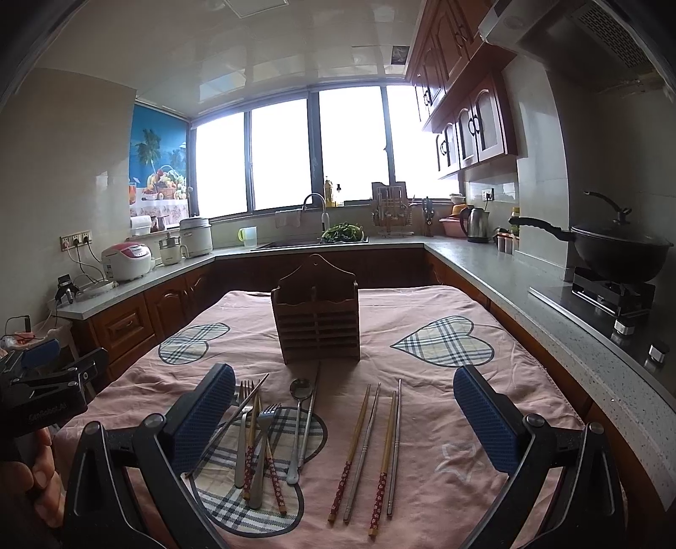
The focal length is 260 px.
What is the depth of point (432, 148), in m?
1.910
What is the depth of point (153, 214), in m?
1.754
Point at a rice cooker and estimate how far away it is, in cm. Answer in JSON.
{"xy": [127, 260], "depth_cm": 105.8}
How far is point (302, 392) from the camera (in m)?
0.364
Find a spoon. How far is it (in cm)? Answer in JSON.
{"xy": [301, 390], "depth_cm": 36.4}
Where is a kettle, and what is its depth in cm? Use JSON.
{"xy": [472, 220], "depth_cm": 148.9}
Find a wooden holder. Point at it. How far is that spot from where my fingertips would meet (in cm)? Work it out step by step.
Where the fingertips would meet: pixel (345, 361), depth ≈ 12.9 cm
Wooden holder: pixel (315, 302), depth ≈ 43.5 cm
Forward = object depth − fingertip depth = 43.5 − 12.9 = 30.6 cm
Right of the fingertips ≈ -4.8 cm
Down from the fingertips ≈ -1.6 cm
Total distance = √(forward² + right² + down²) = √(30.6² + (-4.8)² + (-1.6)²) = 31.0 cm
